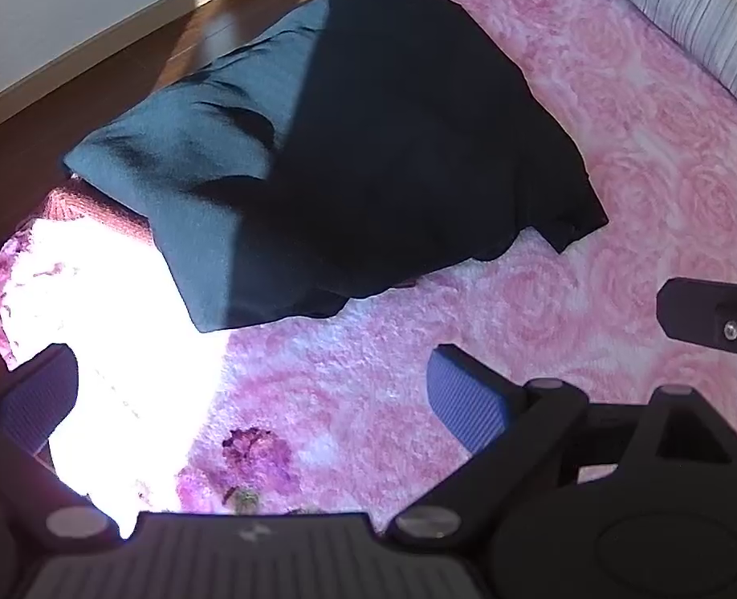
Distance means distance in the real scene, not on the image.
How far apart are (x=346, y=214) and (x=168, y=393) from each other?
0.193 metres

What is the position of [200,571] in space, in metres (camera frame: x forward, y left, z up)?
(0.056, 0.016, -0.029)

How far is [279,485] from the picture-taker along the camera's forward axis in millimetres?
412

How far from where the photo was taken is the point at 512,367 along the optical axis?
18.35 inches

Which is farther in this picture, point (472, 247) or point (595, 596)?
point (472, 247)

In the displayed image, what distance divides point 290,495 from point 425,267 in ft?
0.646

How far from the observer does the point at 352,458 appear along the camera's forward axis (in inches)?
16.80

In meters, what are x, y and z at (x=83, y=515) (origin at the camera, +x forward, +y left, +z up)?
(0.063, 0.033, -0.027)

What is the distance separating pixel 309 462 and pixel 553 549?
0.376m

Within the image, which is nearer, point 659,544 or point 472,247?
point 659,544

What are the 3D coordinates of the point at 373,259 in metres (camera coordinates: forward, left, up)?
(0.450, -0.004, 0.030)

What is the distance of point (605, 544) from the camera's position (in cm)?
6.1

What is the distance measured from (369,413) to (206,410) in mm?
120

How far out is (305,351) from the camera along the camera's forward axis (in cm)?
45.4

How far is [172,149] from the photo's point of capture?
1.568 ft

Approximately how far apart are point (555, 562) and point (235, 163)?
0.451 m

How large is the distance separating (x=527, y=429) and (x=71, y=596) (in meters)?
0.070

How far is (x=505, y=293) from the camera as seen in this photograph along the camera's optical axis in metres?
0.492

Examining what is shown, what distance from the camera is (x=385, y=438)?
17.17 inches

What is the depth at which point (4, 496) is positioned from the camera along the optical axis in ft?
0.208
